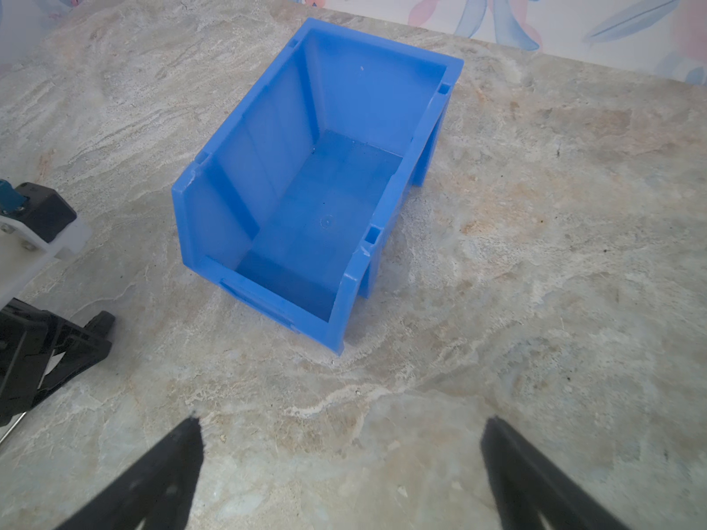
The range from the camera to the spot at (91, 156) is 14.9 inches.
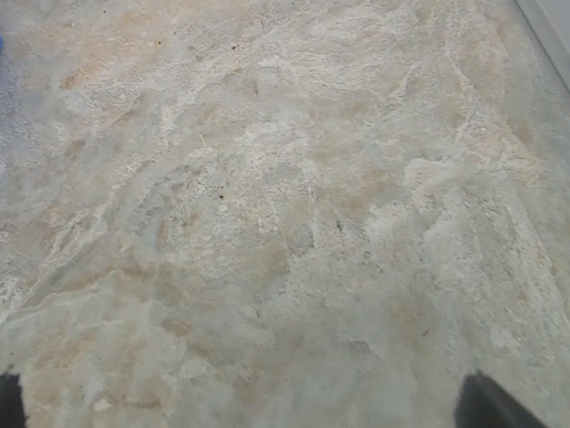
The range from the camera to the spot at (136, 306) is 10.7 inches.
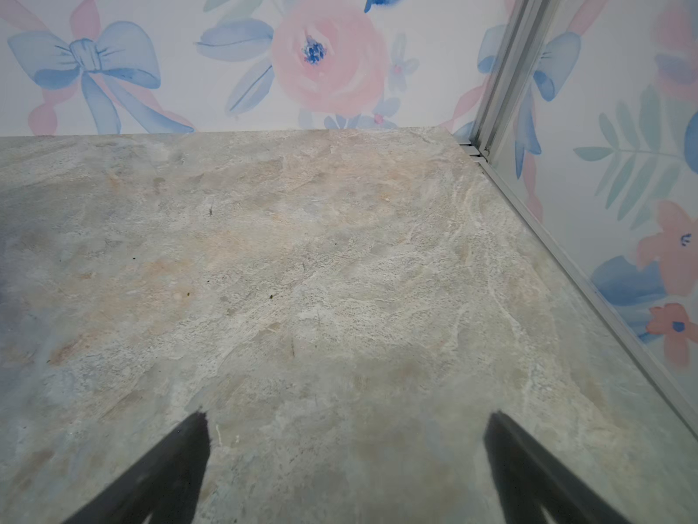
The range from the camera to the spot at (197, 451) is 3.4 inches.
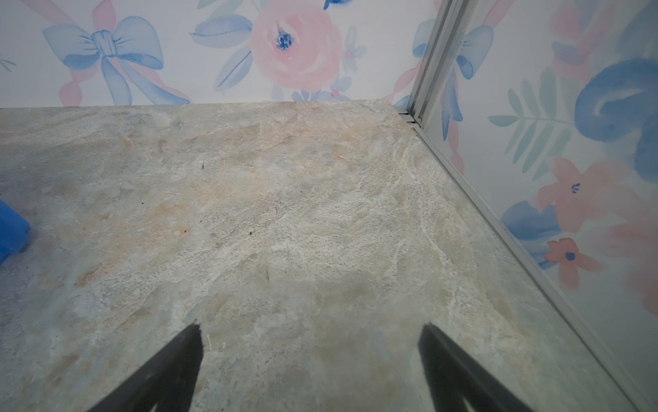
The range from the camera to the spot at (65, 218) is 8.8 inches.
